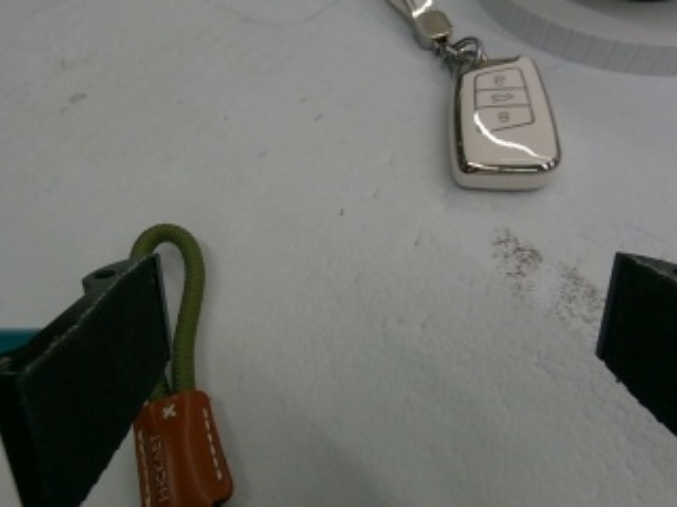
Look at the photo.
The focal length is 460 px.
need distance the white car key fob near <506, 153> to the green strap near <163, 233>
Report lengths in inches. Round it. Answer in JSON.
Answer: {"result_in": 5}
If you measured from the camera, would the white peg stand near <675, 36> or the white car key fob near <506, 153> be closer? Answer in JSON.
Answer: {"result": "white car key fob"}
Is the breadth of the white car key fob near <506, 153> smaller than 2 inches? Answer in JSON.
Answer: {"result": true}
